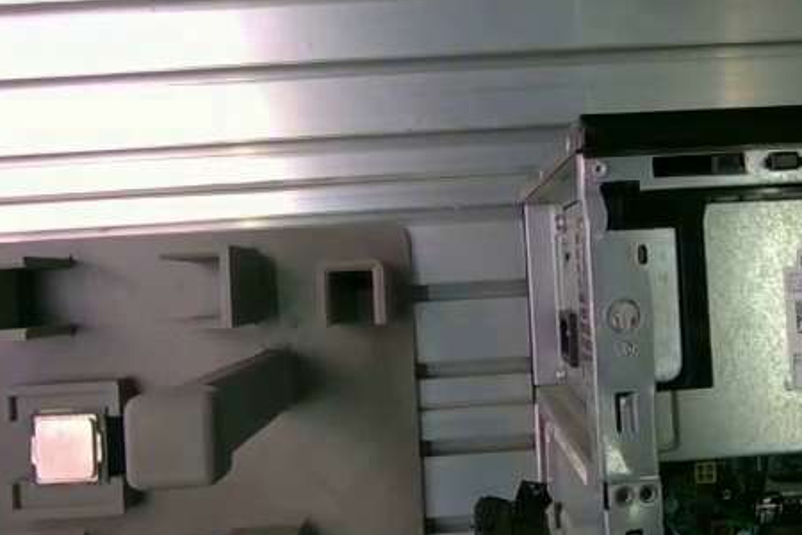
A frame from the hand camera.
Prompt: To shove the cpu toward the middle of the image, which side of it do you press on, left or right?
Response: Left.

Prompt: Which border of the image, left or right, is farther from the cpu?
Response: Right.

